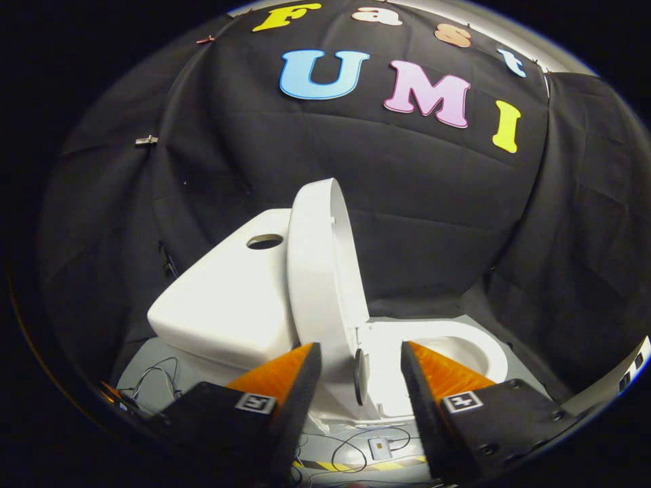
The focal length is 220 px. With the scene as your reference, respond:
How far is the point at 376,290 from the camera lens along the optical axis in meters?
1.028

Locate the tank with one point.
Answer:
(229,297)

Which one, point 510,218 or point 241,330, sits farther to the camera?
point 510,218

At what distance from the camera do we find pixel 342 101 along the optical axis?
61.5cm

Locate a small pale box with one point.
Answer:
[380, 447]

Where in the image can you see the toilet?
(392, 379)

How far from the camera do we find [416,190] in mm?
783

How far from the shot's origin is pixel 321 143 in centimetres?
68.9

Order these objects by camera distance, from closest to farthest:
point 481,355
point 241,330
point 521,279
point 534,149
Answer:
point 241,330, point 481,355, point 534,149, point 521,279

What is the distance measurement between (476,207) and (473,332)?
0.659 m

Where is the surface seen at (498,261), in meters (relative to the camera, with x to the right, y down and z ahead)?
(0.990, 0.107, 1.001)

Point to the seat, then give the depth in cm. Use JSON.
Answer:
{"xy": [439, 346], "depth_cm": 50.6}

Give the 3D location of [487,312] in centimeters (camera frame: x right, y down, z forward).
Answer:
(96.1, 47.8, 101.4)

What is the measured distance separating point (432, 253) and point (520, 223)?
23.46 inches

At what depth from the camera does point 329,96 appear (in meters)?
0.608

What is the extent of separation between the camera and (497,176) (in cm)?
74.3

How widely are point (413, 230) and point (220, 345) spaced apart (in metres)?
0.869

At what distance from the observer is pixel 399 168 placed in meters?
0.739

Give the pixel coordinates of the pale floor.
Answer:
(344, 440)

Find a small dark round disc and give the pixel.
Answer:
[361,376]

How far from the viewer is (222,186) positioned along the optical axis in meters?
0.754

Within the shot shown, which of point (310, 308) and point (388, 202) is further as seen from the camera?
point (388, 202)

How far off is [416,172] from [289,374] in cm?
83.4
